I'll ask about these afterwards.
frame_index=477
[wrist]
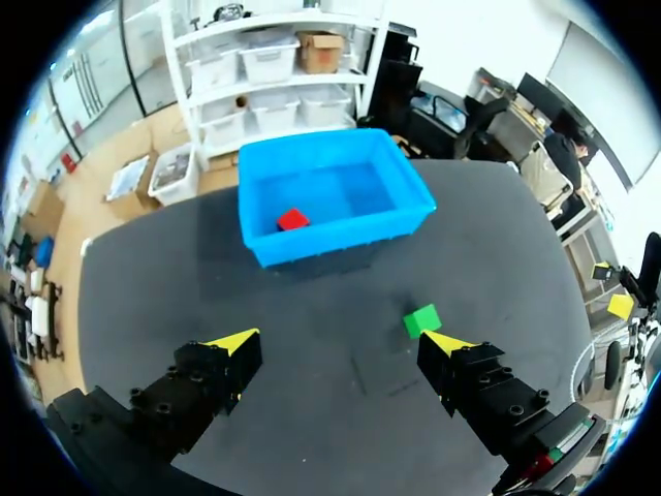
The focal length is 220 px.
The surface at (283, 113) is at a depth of 43 in.
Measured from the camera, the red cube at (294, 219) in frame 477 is 10 in away.
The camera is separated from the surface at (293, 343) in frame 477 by 9 in.
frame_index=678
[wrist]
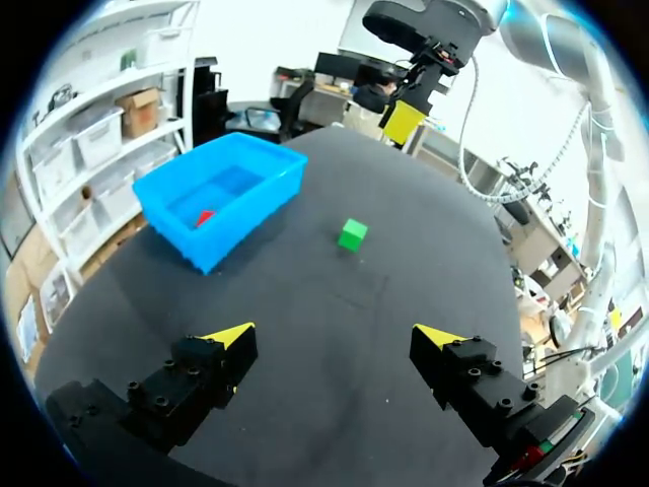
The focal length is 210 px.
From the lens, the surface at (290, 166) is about 11 in away.
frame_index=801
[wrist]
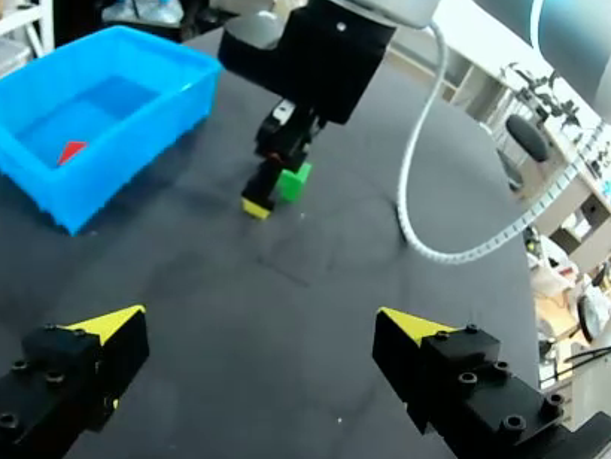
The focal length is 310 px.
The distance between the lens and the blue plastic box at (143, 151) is 10 in.
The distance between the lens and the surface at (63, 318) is 6 in.
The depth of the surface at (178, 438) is 6 in.
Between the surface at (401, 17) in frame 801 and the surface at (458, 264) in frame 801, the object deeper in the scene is the surface at (458, 264) in frame 801.
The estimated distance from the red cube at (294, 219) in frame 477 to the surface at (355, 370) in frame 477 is 8 in.
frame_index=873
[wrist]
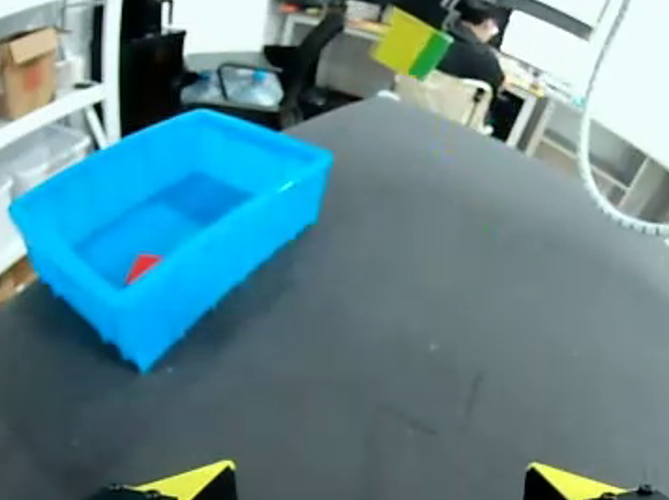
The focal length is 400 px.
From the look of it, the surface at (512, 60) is 95 in from the camera.
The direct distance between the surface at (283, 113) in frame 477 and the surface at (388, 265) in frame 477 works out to 49 in.
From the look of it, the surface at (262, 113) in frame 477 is 41 in from the camera.
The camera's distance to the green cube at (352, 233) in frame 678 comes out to 11 in.
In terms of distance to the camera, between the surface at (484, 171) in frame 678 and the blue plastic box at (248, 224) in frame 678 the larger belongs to the surface at (484, 171) in frame 678.
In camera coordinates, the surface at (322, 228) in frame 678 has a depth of 13 in.
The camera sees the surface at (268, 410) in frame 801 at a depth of 7 in.
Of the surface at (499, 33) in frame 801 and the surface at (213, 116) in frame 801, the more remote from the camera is the surface at (499, 33) in frame 801.
